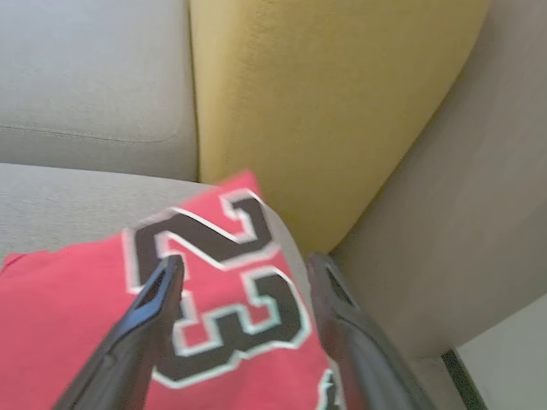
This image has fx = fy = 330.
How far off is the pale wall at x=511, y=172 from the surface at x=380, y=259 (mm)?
232 millimeters

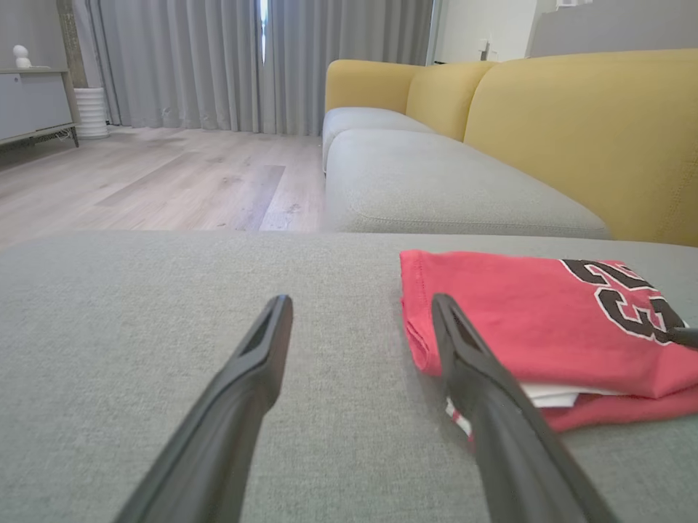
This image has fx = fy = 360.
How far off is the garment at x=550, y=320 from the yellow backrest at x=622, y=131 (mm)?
735 millimeters

